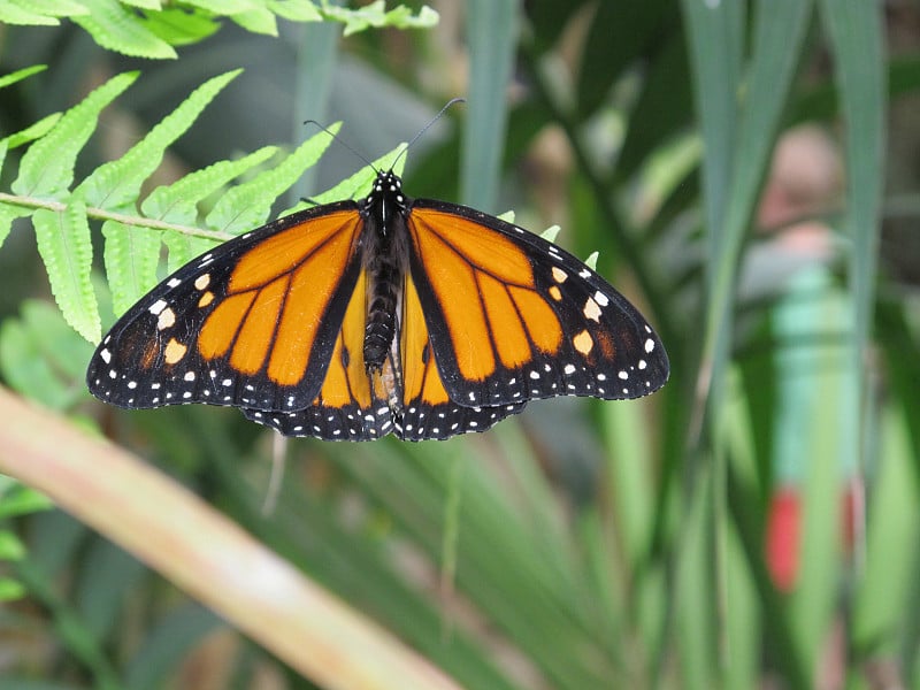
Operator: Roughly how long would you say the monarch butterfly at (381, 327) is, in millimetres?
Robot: roughly 87 mm
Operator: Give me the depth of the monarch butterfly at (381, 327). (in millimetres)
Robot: roughly 258 mm
